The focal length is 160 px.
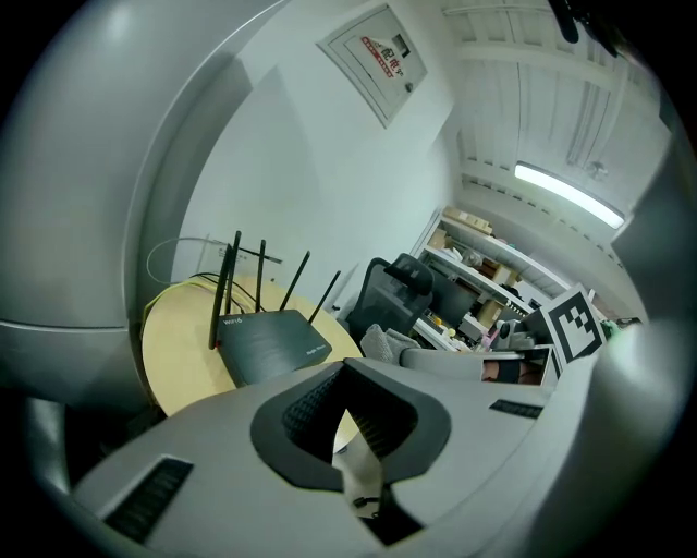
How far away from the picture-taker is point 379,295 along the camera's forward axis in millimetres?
1056

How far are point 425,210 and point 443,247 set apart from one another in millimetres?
535

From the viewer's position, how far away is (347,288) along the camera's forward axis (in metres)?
1.145

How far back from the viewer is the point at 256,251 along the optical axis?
0.605 meters

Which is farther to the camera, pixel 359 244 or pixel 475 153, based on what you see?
pixel 475 153

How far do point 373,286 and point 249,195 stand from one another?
0.833m

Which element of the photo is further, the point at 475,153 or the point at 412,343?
the point at 475,153

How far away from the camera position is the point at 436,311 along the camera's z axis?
60.45 inches

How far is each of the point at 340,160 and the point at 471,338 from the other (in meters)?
2.373

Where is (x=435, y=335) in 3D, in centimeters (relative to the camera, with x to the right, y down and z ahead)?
(75.4, 52.8, 125.5)

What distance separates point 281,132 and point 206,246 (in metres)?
0.471

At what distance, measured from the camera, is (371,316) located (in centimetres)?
104.2

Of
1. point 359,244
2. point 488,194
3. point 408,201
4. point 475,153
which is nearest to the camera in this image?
point 359,244

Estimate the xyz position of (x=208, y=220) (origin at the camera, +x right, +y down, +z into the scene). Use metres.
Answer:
(-0.458, -0.175, 0.437)

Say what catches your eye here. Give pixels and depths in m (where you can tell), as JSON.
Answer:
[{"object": "router", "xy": [272, 342], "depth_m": 0.322}, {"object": "table", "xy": [180, 366]}]

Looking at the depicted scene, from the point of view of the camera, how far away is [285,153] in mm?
485

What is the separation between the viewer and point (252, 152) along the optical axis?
416mm

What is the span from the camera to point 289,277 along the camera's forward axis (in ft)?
2.541
